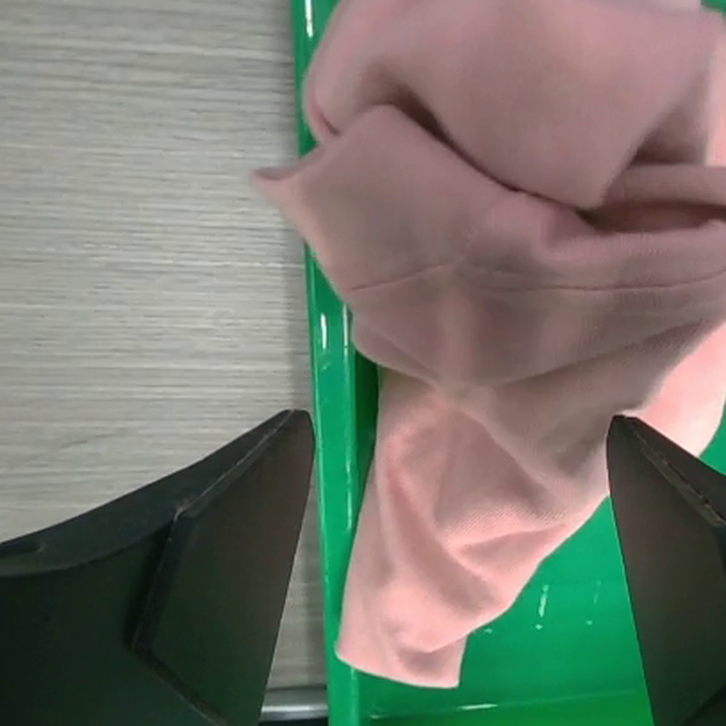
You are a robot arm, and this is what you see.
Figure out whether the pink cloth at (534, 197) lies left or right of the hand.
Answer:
Right.
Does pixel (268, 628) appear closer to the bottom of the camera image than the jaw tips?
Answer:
Yes.
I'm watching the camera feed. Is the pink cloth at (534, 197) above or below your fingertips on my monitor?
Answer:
Above.
